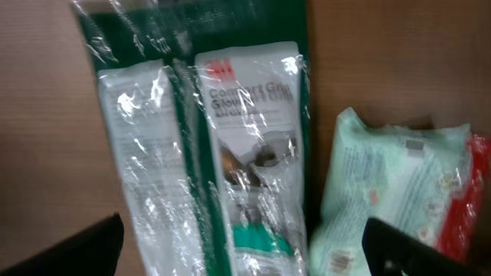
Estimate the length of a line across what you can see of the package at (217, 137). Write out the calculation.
True size: about 14.1 cm
Opposite edges: (109, 137), (308, 137)
Size in pixels = 308 - 109 = 199 px
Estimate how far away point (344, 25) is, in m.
0.156
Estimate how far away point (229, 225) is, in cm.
17.6
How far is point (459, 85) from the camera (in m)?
0.160
